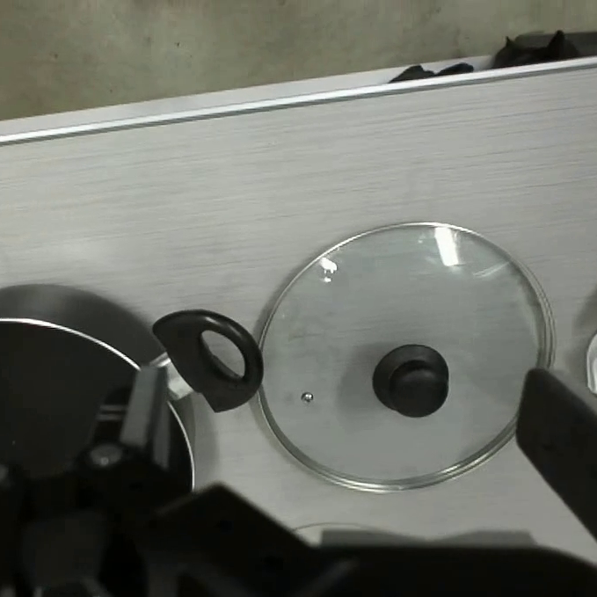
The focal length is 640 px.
Query: Which way must the dark knob move to be centred horizontally in the photo, right or left? Answer in JSON.
Result: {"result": "left"}
Query: Is the gripper opening of 30 millimeters wide enough to fit around the dark knob? Answer in JSON.
Result: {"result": false}
